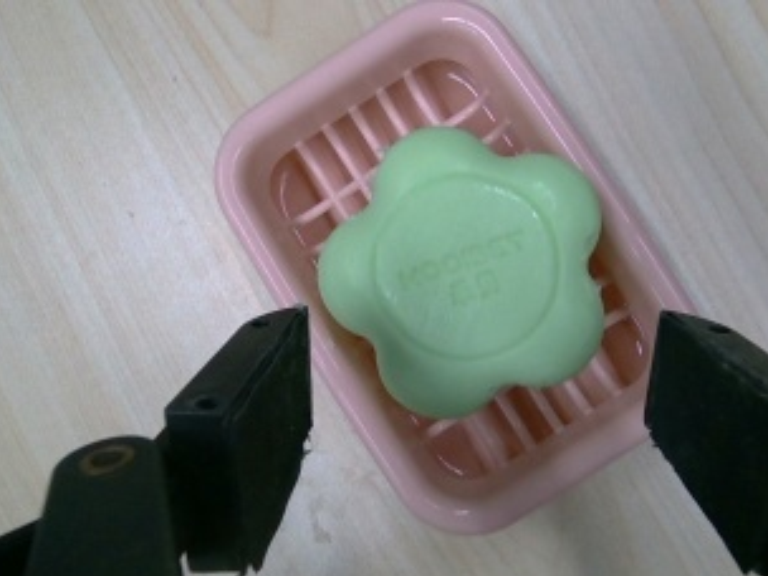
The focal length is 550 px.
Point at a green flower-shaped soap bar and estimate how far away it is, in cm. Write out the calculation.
Pixel: (456, 279)
Opposite edges: (461, 132), (461, 415)
Span in the image = 415 - 132 = 283 px
Actual span ~ 6.0 cm
Distance from the camera = focal length * actual span / span in the image = 550 * 6.0 / 283 = 11.7 cm
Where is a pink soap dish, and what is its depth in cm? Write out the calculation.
Pixel: (435, 69)
Opposite edges: (324, 64), (593, 471)
Span in the image = sqrt((593 - 324)**2 + (471 - 64)**2) = 488 px
Actual span ~ 11.7 cm
Distance from the camera = focal length * actual span / span in the image = 550 * 11.7 / 488 = 13.2 cm
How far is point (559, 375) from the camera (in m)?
0.11
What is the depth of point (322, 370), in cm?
13.5
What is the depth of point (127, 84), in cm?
17.4
